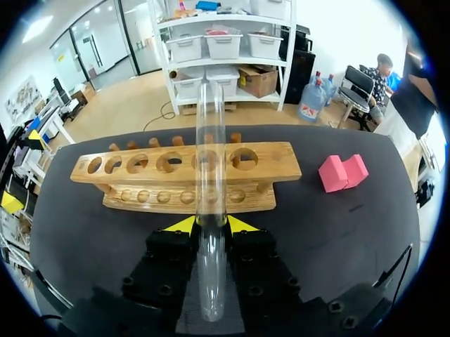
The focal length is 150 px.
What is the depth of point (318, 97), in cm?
109.7
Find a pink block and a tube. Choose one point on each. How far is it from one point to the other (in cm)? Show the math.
Pink block: pixel (332, 171), depth ~ 16.0 cm
Tube: pixel (209, 157), depth ~ 9.7 cm
Gap in the image plane ~ 16.6 cm
Depth gap = 16.0 - 9.7 = 6.3 cm
Total distance = sqrt(gap in the image plane**2 + depth gap**2) = sqrt(16.6**2 + 6.3**2) = 17.8 cm
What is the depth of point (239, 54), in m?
1.069
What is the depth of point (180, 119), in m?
1.502
